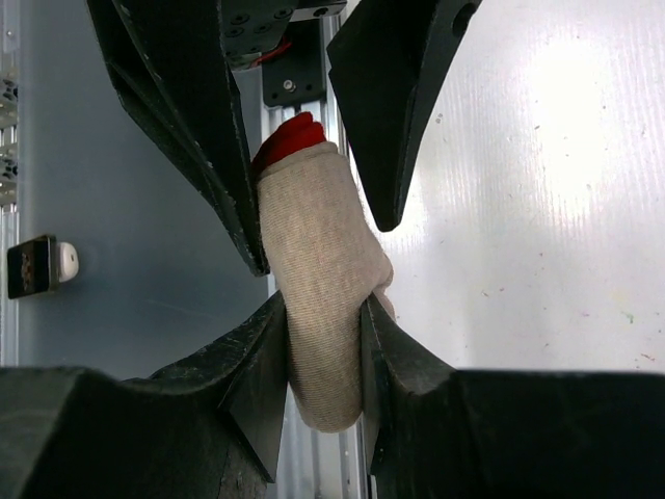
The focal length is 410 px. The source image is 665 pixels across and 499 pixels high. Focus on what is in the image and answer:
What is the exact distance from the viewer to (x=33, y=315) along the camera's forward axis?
1.842 ft

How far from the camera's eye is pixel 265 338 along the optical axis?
9.8cm

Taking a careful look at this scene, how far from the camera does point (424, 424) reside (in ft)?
0.141

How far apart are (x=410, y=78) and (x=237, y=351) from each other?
0.307ft

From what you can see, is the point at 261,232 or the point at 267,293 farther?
the point at 267,293

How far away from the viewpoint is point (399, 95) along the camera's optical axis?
0.132 meters

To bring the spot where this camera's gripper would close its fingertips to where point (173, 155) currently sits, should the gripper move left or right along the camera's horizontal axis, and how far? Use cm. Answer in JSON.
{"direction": "left", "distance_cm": 5.1}

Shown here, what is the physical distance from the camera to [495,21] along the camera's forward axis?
1.193ft

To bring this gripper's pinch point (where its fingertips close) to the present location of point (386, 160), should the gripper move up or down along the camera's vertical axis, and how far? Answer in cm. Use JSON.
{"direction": "up", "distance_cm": 5.0}

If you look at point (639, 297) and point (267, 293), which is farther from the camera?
point (267, 293)

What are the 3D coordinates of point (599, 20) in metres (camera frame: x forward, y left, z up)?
(0.334, -0.213, 0.187)

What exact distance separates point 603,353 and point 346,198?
0.300m

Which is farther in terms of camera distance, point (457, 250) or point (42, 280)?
point (42, 280)

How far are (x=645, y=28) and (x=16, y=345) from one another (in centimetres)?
80.9

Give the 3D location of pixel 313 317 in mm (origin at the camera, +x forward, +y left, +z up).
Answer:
(118, 8, -20)

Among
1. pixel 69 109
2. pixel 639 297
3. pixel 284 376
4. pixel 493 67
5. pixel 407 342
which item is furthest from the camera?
pixel 69 109

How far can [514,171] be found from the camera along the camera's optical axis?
0.351 meters

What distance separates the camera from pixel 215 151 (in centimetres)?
10.5

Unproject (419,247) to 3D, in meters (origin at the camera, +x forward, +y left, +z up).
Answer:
(0.376, -0.072, -0.001)

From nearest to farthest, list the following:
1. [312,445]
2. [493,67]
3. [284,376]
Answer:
[284,376] → [493,67] → [312,445]

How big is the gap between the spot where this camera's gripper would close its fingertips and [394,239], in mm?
244

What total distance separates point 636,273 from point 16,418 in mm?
380

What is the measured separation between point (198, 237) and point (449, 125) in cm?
29.4

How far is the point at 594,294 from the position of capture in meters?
0.323

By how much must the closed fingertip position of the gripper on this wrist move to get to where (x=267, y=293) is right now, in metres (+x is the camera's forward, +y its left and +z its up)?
(0.279, 0.071, -0.030)

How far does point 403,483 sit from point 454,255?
0.322 m

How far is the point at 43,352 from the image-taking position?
550 mm
